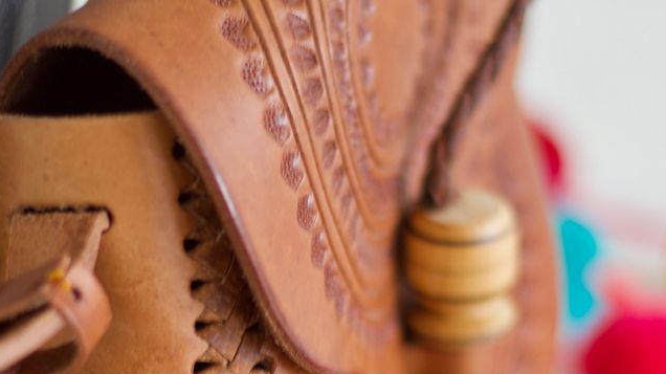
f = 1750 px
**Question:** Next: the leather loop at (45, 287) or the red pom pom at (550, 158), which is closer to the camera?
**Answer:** the leather loop

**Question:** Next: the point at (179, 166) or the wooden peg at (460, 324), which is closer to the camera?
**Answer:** the point at (179, 166)

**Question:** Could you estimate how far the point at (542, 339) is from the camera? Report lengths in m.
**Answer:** 0.426 m

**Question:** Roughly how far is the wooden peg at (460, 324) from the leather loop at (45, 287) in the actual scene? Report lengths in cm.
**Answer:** 11.7 cm

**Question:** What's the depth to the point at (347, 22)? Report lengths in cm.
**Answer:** 30.9 cm

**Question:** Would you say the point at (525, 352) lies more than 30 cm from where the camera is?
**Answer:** yes

